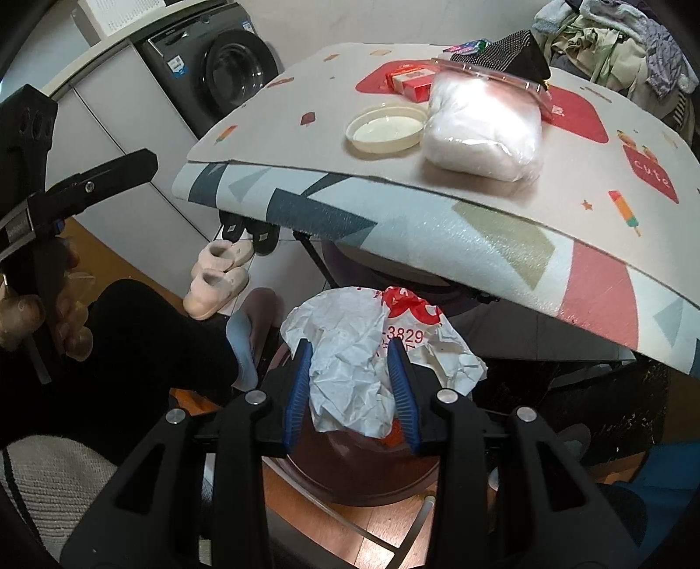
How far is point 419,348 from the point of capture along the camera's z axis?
0.126m

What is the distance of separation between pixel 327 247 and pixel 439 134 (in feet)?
1.468

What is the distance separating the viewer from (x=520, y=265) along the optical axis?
0.161m

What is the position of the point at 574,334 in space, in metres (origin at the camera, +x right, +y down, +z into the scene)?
(0.590, 0.143, 0.517)

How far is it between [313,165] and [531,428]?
27.3cm

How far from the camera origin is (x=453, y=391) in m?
0.079

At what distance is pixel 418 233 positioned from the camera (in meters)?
0.194

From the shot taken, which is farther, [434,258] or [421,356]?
[434,258]

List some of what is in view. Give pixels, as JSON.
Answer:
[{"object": "brown trash bin", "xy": [350, 473]}]

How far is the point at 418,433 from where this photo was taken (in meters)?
0.067

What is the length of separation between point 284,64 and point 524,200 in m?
1.433

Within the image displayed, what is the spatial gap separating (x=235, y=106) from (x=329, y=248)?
2.644 ft

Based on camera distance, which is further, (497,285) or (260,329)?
(260,329)

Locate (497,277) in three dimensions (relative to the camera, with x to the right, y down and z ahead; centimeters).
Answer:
(10.1, -0.2, 16.6)

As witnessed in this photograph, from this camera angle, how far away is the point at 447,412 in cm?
7.1

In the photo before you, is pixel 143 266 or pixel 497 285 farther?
pixel 143 266

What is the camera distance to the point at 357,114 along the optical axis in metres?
0.290

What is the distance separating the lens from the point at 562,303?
14.3cm
